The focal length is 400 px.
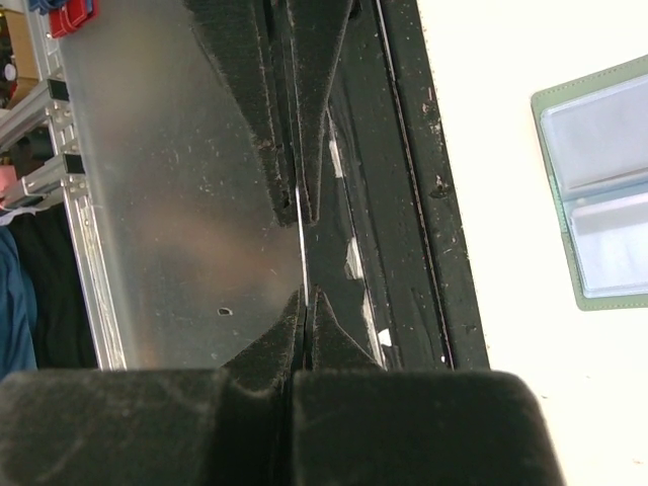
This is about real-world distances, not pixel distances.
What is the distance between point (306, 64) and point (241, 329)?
41.3 centimetres

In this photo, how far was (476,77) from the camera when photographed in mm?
302

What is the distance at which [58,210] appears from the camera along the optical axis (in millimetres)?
888

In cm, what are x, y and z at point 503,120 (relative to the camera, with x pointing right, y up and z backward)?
(13.2, 9.3, -29.5)

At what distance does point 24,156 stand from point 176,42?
1.440 ft

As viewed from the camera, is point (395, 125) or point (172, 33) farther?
point (172, 33)

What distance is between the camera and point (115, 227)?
0.592 m

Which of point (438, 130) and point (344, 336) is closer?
point (344, 336)

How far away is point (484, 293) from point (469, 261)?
0.090 ft

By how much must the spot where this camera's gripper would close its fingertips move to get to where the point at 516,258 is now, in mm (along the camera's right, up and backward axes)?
(151, 9, -153)

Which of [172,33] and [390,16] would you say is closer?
[390,16]

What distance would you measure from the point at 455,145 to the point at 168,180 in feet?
1.193

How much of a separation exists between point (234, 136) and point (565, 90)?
12.44 inches

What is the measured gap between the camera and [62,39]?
1.981 feet

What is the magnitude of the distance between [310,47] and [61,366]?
1.017 m

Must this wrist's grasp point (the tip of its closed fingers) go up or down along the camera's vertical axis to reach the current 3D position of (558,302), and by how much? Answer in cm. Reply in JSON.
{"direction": "down", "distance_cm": 2.2}

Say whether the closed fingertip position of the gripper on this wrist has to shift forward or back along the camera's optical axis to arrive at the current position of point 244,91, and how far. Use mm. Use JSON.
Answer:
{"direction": "back", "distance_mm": 52}

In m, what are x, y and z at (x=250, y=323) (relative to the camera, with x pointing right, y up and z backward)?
(-0.088, -0.091, -0.460)

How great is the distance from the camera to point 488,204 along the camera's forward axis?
1.011ft

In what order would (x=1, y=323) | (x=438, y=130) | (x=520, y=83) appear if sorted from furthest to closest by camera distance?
1. (x=1, y=323)
2. (x=438, y=130)
3. (x=520, y=83)

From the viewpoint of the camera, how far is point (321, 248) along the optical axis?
0.395 metres

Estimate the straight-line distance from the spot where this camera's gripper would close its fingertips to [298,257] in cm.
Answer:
26.3

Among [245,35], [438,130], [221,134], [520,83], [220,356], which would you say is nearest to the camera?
[245,35]

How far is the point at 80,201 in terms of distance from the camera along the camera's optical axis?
0.636 m

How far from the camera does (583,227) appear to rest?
10.56 inches

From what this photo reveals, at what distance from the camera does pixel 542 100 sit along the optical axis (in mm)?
277

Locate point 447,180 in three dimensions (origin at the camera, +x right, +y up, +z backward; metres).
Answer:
(0.099, 0.053, -0.328)
